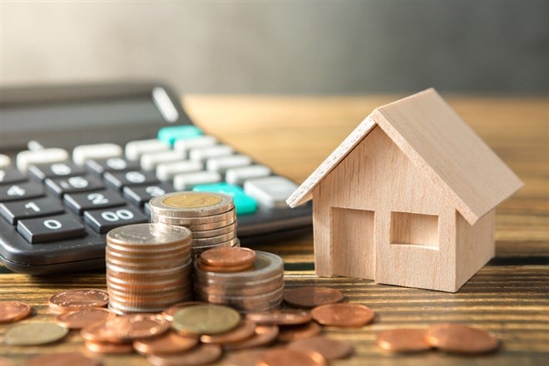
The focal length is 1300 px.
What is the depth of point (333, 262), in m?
0.388
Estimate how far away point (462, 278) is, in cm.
37.6
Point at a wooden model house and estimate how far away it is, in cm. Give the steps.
Pixel: (407, 199)
Opposite edges: (315, 244), (497, 155)
Apparent size = √((497 − 315)² + (244 − 155)²) = 203 px
Physical size ≈ 5.8 cm
Depth = focal length × physical size / apparent size = 1300 × 5.8 / 203 = 37.1 cm
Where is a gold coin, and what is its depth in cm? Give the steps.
Pixel: (205, 319)
Opposite edges: (172, 322), (239, 318)
Apparent size = √((239 − 172)² + (322 − 318)²) = 67 px
Physical size ≈ 1.8 cm
Depth = focal length × physical size / apparent size = 1300 × 1.8 / 67 = 34.9 cm
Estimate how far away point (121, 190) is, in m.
0.445
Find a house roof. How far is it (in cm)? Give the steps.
Pixel: (431, 154)
Opposite edges: (348, 136), (521, 182)
Apparent size = √((521 − 348)² + (182 − 136)²) = 179 px
Physical size ≈ 5.2 cm
Depth = focal length × physical size / apparent size = 1300 × 5.2 / 179 = 37.8 cm
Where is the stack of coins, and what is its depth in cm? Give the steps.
Pixel: (147, 267)
Opposite edges: (113, 311), (179, 227)
Apparent size = √((179 − 113)² + (311 − 227)²) = 107 px
Physical size ≈ 2.9 cm
Depth = focal length × physical size / apparent size = 1300 × 2.9 / 107 = 35.2 cm
